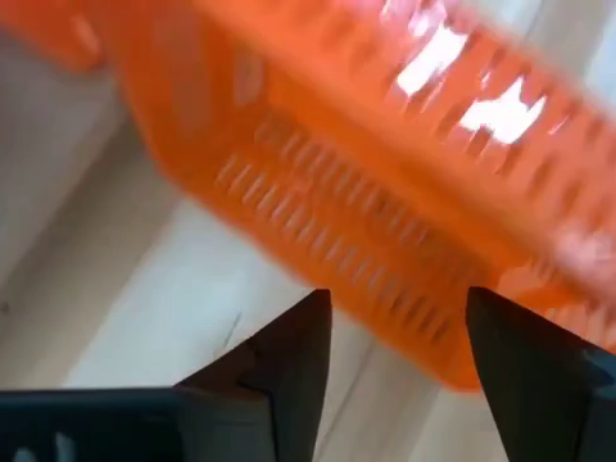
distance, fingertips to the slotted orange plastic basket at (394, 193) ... 7.2 cm
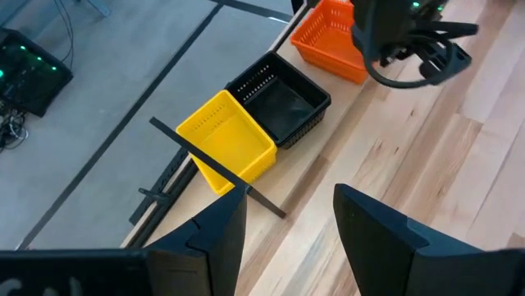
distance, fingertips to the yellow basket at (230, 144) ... 38.7 cm
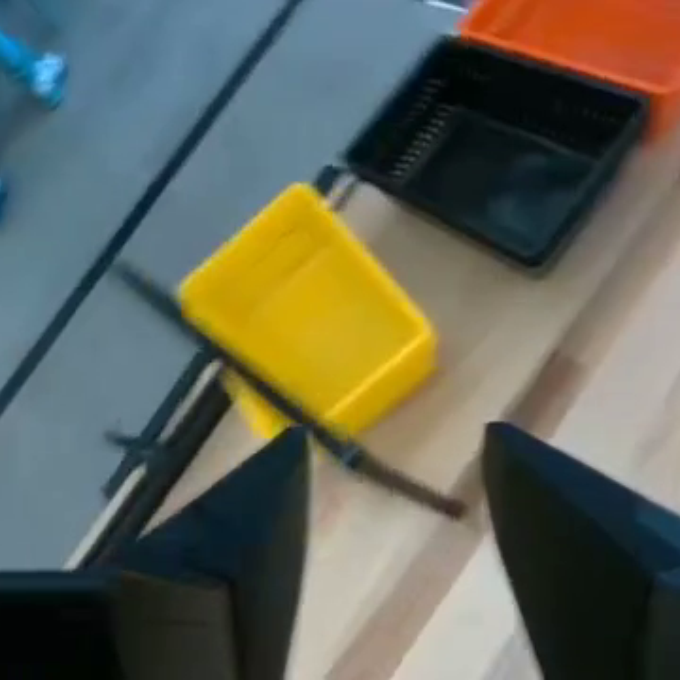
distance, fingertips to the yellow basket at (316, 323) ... 33.1 cm
